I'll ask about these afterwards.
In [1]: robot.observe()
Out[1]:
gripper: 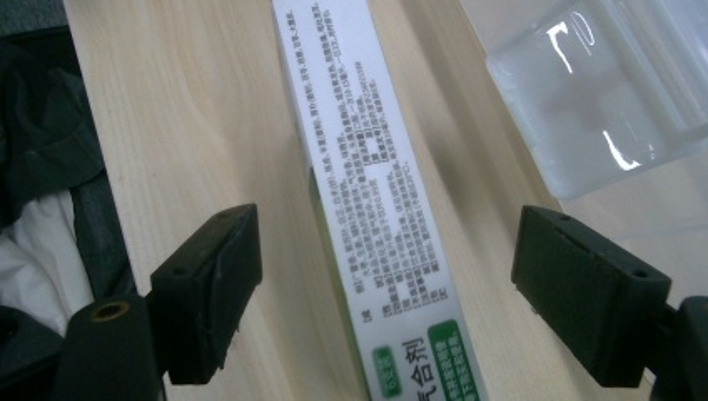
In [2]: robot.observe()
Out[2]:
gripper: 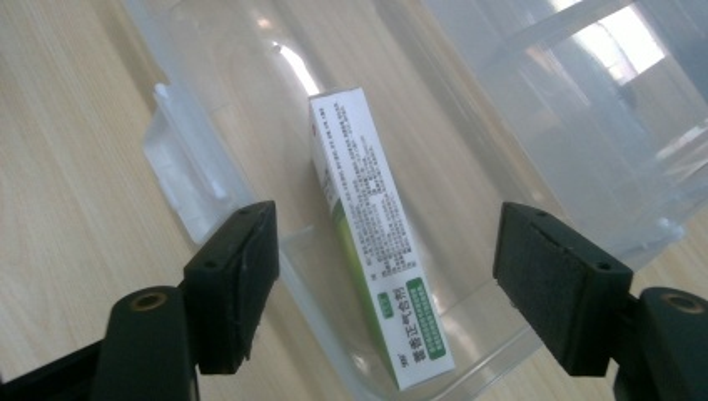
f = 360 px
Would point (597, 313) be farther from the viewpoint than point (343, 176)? no
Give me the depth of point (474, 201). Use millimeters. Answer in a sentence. It's 278mm away.
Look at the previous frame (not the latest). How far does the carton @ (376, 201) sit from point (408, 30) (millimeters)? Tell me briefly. About 157mm.
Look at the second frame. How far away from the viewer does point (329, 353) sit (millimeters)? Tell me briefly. 247mm, roughly.
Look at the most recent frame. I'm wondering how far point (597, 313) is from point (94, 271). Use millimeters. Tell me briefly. Roughly 277mm in a straight line.
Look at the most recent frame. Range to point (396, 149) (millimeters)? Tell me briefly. 278mm.
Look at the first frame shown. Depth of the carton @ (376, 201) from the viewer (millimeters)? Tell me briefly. 90mm from the camera.
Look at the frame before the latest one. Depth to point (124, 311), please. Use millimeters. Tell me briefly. Close to 62mm.
